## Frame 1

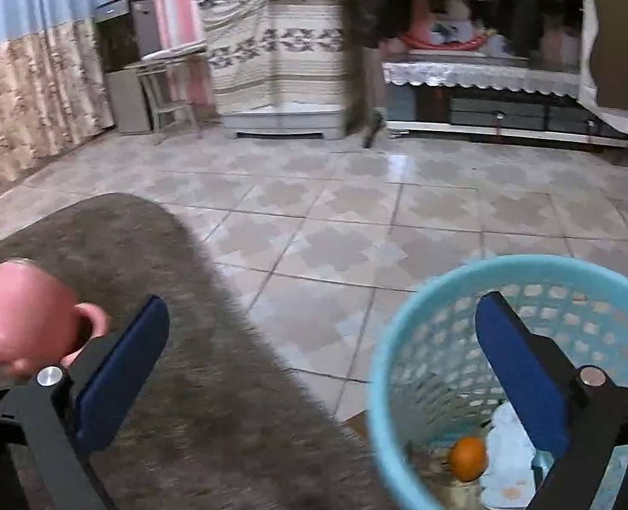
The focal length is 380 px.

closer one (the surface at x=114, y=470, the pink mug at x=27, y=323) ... The surface at x=114, y=470.
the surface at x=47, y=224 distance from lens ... 35.7 cm.
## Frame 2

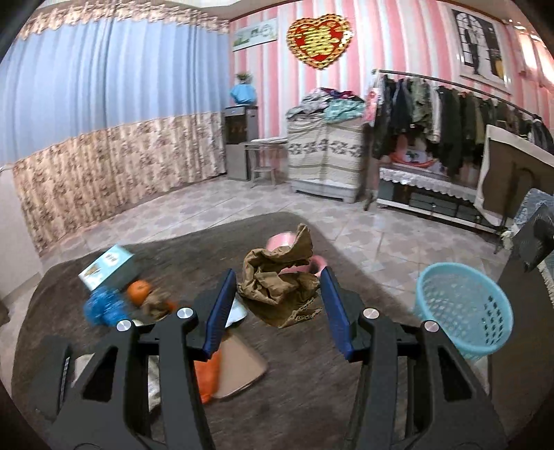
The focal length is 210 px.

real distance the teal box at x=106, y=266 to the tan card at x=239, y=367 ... 29.3 cm.
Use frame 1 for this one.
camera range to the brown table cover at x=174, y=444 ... 18.3 cm.
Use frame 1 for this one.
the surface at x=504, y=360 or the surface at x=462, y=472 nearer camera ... The surface at x=504, y=360.
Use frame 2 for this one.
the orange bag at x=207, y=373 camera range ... 18.3 cm.
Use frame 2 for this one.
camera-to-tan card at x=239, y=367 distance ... 20.9 cm.
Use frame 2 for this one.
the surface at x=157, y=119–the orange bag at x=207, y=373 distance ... 261.9 cm.
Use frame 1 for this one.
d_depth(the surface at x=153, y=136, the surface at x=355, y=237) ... 111.9 cm.
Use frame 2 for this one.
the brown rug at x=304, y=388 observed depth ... 18.4 cm.
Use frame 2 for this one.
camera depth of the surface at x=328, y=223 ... 166.0 cm.
